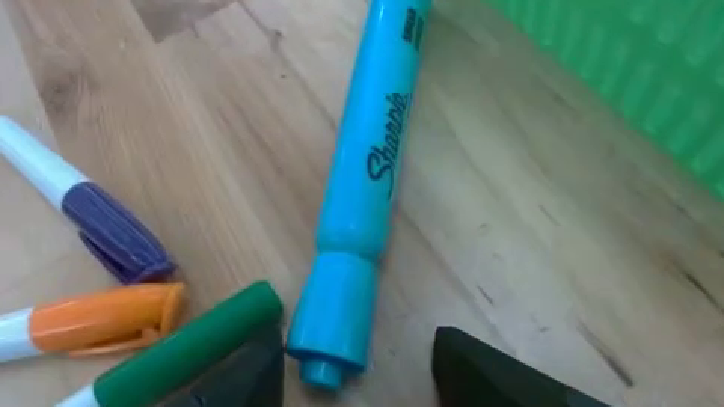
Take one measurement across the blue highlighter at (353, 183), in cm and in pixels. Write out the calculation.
Real span ≈ 1.6 cm
Edges: (327, 179), (392, 191)
Span in the image = √((392 - 327)² + (191 - 179)²) = 66 px
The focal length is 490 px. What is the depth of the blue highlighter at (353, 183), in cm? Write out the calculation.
Distance = focal length × real span / span in the image = 490 × 1.6 / 66 = 11.9 cm
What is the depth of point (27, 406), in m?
0.12
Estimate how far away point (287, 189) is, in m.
0.14
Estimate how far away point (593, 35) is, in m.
0.11
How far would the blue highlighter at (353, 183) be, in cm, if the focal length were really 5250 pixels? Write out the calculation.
Distance = focal length × real span / span in the image = 5250 × 1.6 / 66 = 127.3 cm
